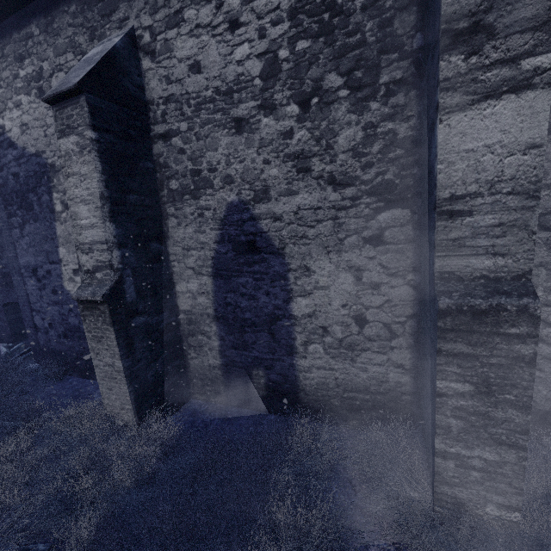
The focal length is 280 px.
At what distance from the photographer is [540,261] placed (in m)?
2.79

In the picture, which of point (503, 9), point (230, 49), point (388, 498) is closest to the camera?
point (503, 9)

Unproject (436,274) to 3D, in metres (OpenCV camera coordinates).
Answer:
(1.27, -0.01, 2.19)

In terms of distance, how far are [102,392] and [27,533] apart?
162 cm

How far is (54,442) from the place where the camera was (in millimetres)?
3818

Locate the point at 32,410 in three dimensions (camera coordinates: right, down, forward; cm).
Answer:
(-404, 224, 458)

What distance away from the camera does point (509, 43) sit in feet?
5.80

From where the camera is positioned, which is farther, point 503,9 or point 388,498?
point 388,498

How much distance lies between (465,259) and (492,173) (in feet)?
2.04

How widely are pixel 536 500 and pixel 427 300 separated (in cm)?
204

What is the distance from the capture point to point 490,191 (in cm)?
196

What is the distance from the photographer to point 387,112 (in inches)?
118

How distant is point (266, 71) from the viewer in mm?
3381

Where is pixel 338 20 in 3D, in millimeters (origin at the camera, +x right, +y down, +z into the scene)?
(689, -2778, 2998)

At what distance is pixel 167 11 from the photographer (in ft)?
12.1

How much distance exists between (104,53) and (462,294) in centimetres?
488

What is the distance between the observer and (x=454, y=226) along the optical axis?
208cm

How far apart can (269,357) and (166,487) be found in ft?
6.38

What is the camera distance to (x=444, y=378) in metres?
2.19

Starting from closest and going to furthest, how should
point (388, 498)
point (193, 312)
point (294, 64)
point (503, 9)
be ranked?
point (503, 9) < point (388, 498) < point (294, 64) < point (193, 312)

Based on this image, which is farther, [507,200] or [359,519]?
[359,519]

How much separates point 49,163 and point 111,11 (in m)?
2.76
